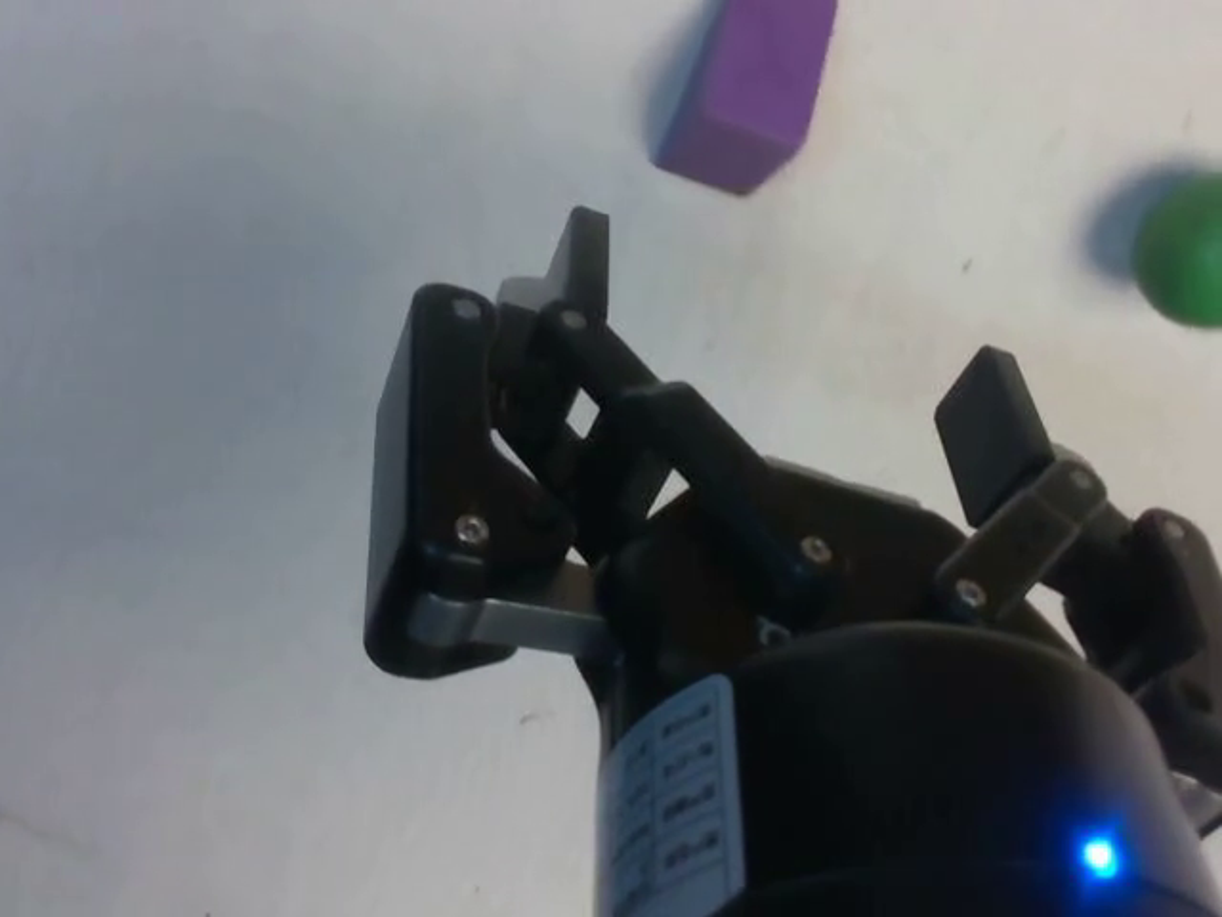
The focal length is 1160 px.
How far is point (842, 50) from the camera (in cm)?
30.8
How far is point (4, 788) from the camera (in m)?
0.493
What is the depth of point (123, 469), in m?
0.391
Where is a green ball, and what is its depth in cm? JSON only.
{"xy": [1177, 253], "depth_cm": 32.0}
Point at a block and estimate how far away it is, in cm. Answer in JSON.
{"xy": [739, 125], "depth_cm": 29.1}
